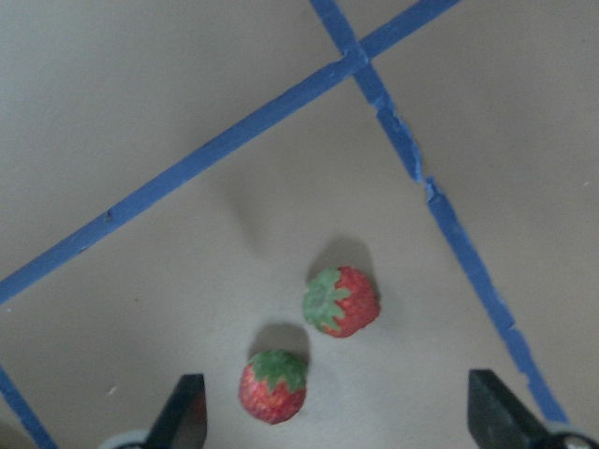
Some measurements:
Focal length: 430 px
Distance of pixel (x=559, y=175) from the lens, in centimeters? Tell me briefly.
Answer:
Its depth is about 20 cm.
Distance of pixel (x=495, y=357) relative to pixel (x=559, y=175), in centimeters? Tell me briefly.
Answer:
Roughly 9 cm.
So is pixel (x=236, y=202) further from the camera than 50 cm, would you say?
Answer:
No
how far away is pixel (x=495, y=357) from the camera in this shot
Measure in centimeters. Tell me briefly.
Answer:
About 21 cm from the camera.
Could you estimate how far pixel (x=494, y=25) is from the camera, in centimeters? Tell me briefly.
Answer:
Estimated at 19 cm.
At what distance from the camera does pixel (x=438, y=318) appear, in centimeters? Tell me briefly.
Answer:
21 cm, roughly.
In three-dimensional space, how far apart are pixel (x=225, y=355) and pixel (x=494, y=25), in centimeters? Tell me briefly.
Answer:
I'd say 20 cm.
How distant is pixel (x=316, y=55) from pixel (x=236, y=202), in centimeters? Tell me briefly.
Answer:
roughly 8 cm
